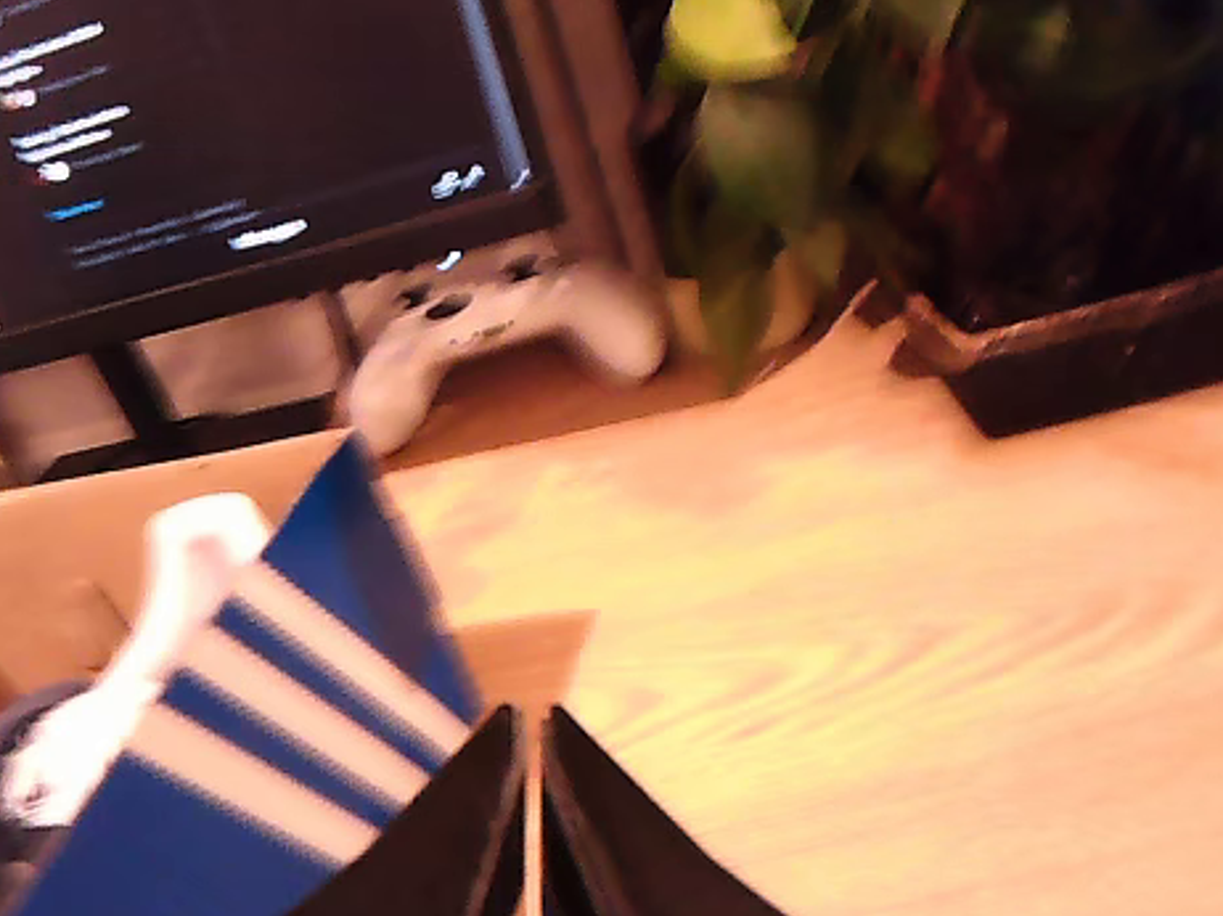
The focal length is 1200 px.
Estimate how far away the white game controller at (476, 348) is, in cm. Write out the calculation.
True size ~ 15.9 cm
Edge pixels: (344, 388), (654, 296)
Apparent size = sqrt((654 - 344)**2 + (388 - 296)**2) = 323 px
Distance from the camera = focal length * true size / apparent size = 1200 * 15.9 / 323 = 59.1 cm
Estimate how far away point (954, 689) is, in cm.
33.8
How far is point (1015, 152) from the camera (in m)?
0.458
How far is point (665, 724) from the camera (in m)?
0.365
